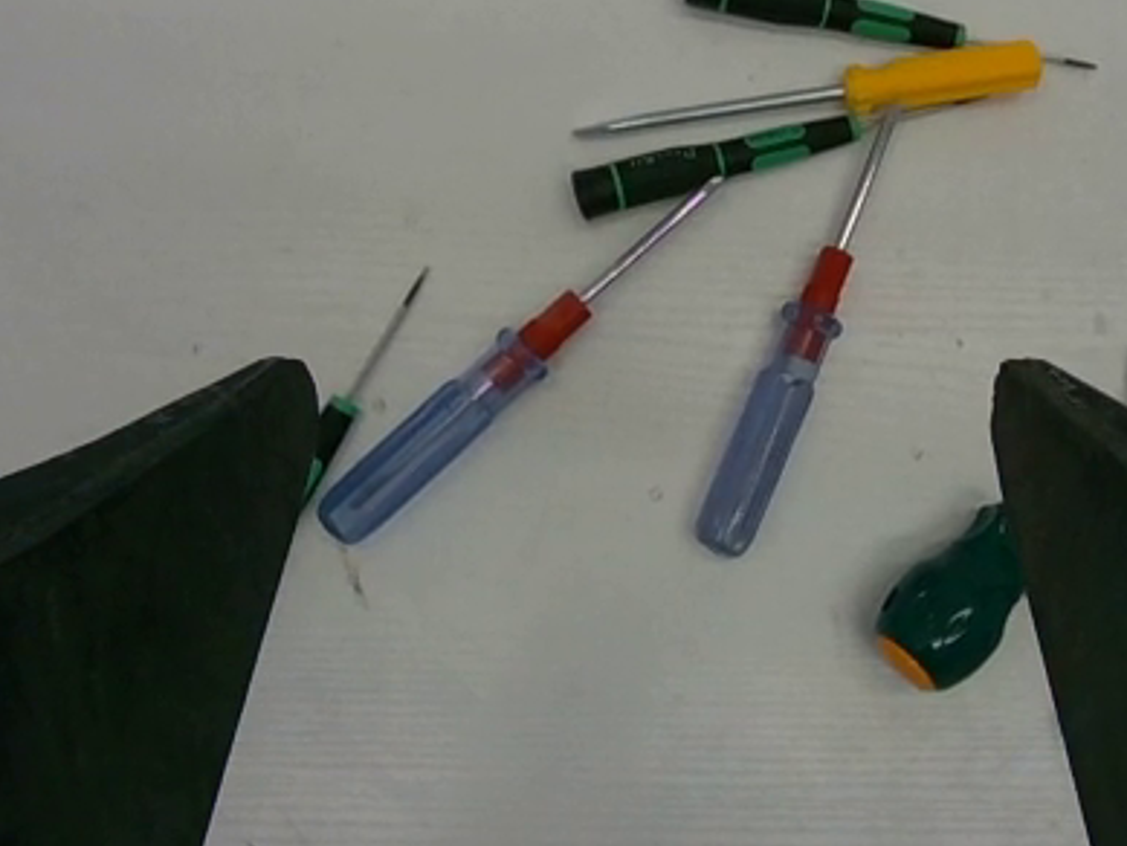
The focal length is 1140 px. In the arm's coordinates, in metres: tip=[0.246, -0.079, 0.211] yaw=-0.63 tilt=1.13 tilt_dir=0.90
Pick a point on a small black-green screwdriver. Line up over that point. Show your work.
Small black-green screwdriver: pixel (343, 409)
Spot straight below the gripper: (628, 472)
Gap right in the image: about -0.088 m
Gap up in the image: about 0.019 m
Image right, in the arm's axes = (cos(yaw), sin(yaw)) = (cos(-0.63), sin(-0.63)) = (0.808, -0.589)
Image up, in the arm's axes = (-sin(yaw), cos(yaw)) = (0.589, 0.808)
Move = gap right * image right + gap up * image up = -0.088 * (0.808, -0.589) + 0.019 * (0.589, 0.808) = (-0.060, 0.067) m
New position = tip + move = (0.246, -0.079) + (-0.060, 0.067) = (0.186, -0.012) m
Length of the move = sqrt((-0.060)^2 + 0.067^2) = 0.090 m
Lined up before moving (within 0.02 m)? 0.090 >= 0.02, so no
